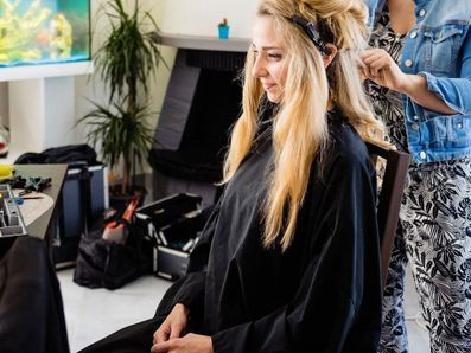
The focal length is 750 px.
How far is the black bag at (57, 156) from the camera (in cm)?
345.9
